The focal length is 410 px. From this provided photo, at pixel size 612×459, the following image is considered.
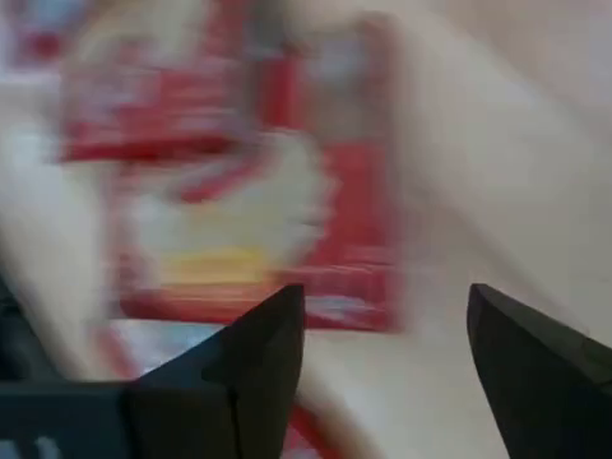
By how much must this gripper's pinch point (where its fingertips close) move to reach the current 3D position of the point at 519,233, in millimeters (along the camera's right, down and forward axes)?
(47, -17, 17)

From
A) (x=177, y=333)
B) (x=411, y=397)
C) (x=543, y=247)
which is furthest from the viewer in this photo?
(x=177, y=333)

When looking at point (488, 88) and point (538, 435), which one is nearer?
point (538, 435)

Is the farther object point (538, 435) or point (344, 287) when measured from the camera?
point (344, 287)

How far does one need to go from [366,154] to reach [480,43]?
0.179ft

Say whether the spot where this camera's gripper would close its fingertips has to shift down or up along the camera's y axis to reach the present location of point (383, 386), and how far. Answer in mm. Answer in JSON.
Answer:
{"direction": "down", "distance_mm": 45}

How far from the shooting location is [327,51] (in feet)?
0.548

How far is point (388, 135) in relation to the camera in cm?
15.3

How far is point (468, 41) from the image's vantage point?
0.427 feet

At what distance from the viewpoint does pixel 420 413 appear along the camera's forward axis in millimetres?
154

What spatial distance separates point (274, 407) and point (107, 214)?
247mm

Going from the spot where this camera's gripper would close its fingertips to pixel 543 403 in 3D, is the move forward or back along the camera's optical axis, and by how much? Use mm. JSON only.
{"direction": "back", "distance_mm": 40}

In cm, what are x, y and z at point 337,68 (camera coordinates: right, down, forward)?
(1.3, -6.5, 16.5)

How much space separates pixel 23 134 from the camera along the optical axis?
350 millimetres

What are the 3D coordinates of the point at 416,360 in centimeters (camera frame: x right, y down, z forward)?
(4.2, 5.0, 15.3)

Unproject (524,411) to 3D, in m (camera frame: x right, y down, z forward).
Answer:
(0.041, 0.034, 0.074)

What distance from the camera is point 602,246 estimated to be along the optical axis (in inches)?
4.34

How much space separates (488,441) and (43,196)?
35.1 cm

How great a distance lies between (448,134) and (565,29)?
0.044 m

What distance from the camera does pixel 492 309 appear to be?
85mm

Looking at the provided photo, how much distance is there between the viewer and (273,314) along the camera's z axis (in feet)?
0.280

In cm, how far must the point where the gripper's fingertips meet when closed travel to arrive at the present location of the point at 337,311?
6.5

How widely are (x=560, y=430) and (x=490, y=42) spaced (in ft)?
0.370

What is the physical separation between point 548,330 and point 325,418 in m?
0.136

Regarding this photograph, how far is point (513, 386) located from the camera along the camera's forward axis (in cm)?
7.7

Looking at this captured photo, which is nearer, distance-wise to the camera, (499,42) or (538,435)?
(538,435)

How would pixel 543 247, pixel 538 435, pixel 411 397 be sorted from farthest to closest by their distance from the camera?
pixel 411 397 → pixel 543 247 → pixel 538 435
